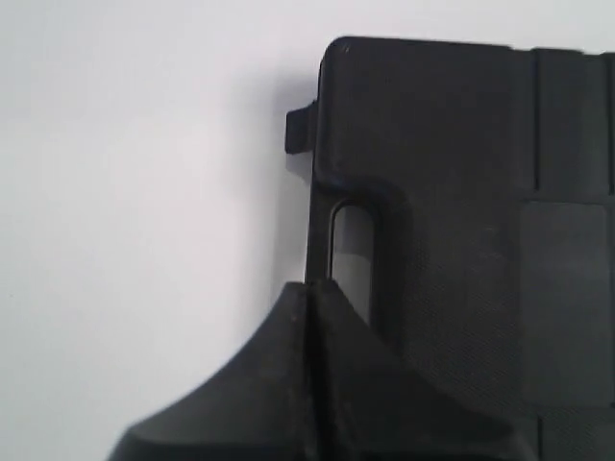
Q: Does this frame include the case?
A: Yep.
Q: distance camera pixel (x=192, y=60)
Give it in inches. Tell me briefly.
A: The camera is separated from pixel (x=192, y=60) by 12.6 inches.
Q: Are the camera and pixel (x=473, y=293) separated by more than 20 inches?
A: Nope.
